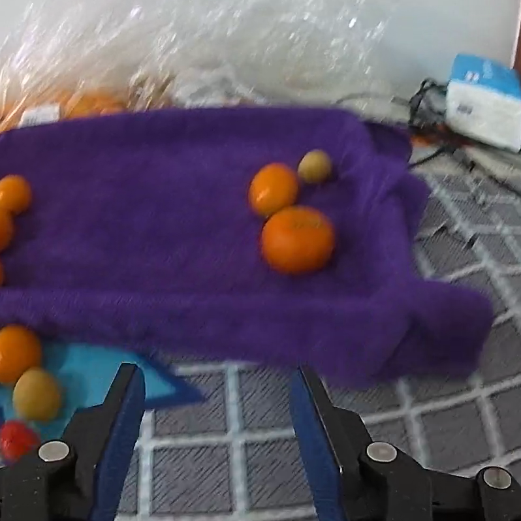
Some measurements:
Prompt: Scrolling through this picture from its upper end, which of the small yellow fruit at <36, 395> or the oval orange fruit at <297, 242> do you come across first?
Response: the oval orange fruit

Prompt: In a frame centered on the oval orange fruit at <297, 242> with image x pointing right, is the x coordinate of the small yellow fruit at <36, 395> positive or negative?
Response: negative

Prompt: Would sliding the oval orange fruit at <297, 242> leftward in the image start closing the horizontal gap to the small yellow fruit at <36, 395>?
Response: yes

